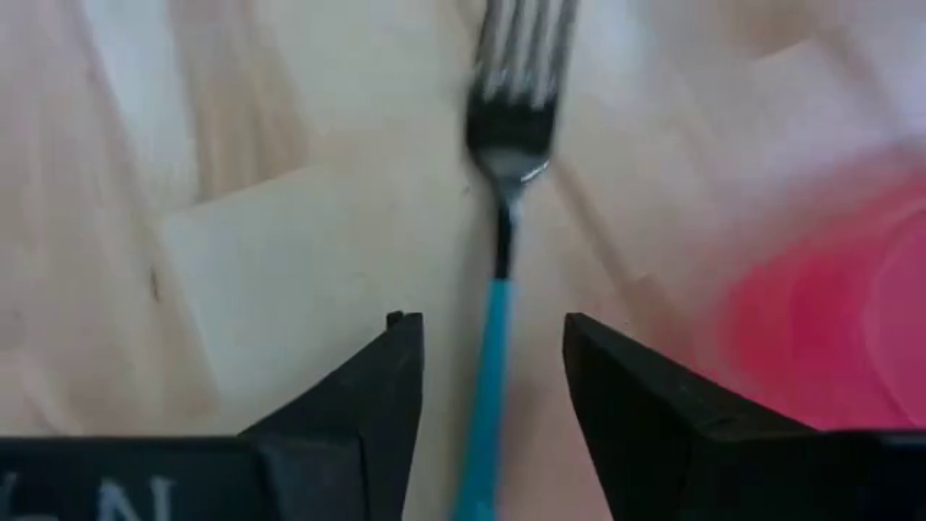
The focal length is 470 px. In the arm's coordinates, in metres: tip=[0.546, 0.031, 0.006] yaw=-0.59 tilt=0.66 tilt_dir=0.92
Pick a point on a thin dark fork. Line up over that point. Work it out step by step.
Thin dark fork: at (515, 89)
Where the gripper would land: (506, 339)
Error right in the image ≈ 0.003 m
Error up in the image ≈ 0.065 m
Image right, in the arm's axes = (cos(yaw), sin(yaw)) = (cos(-0.59), sin(-0.59)) = (0.831, -0.556)
Image up, in the arm's axes = (-sin(yaw), cos(yaw)) = (0.556, 0.831)
Move = error right × image right + error up × image up = 0.003 × (0.831, -0.556) + 0.065 × (0.556, 0.831) = (0.039, 0.052) m
Goal = tip + move = (0.546, 0.031) + (0.039, 0.052) = (0.585, 0.083) m
Length of the move = √(0.039² + 0.052²) = 0.065 m
Already lined up (within 0.02 m)? 0.065 ≥ 0.02, so no
